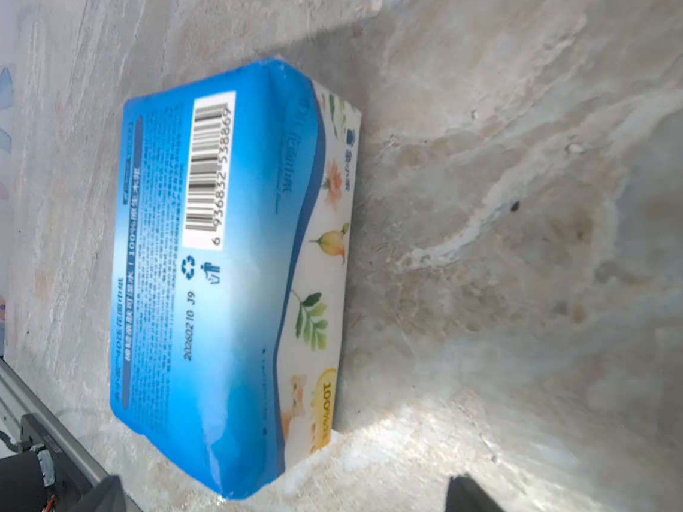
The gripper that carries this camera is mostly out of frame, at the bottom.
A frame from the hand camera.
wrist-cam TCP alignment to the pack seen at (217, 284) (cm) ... 3 to the left, 2 up
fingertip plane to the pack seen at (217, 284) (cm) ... 6
